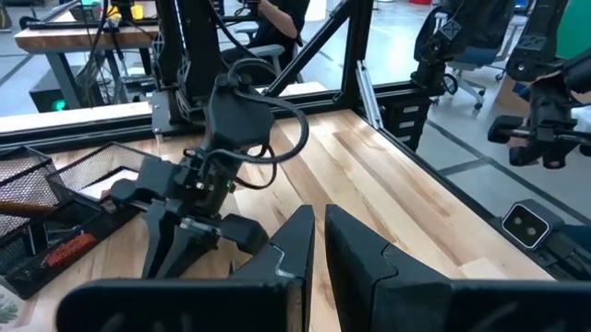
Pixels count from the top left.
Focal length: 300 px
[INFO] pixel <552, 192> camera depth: 1.917 meters.
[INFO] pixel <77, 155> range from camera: 0.515 meters.
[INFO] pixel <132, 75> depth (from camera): 2.412 meters.
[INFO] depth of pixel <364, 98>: 0.643 meters.
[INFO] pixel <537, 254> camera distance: 0.360 meters.
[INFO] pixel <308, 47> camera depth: 0.583 meters.
